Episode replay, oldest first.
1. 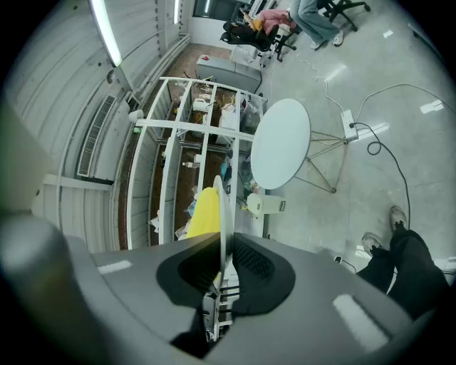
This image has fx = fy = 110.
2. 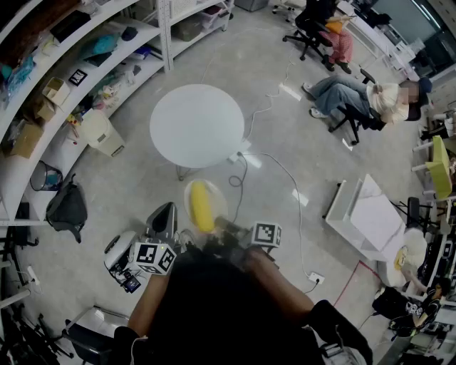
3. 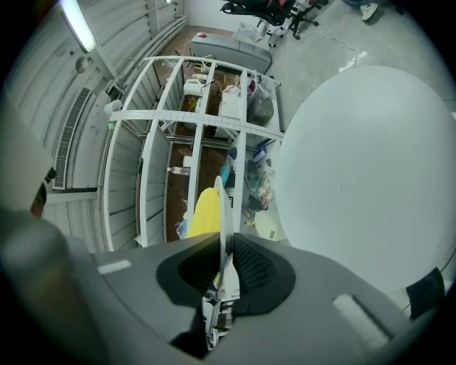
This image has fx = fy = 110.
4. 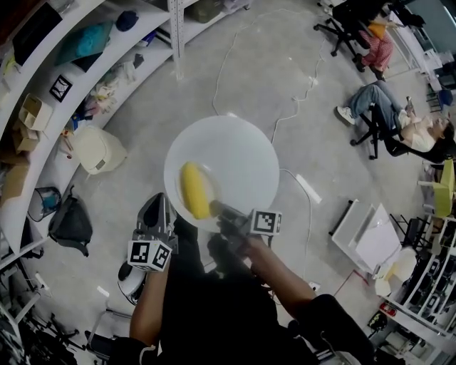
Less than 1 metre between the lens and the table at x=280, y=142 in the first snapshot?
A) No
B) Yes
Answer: B
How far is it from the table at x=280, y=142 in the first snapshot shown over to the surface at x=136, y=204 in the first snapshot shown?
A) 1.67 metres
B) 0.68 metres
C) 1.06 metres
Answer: A
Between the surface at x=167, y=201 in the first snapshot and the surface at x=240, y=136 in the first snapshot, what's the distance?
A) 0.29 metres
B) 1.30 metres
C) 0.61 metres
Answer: B
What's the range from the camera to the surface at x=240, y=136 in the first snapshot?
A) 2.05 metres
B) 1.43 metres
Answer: B
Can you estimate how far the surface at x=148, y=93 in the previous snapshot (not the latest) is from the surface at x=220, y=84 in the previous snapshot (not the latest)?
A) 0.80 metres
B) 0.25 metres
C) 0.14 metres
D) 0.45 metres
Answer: A
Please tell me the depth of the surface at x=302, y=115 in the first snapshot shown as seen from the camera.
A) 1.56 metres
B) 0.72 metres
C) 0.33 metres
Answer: C
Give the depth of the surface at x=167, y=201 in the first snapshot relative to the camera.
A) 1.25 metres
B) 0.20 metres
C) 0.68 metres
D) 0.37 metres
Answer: A
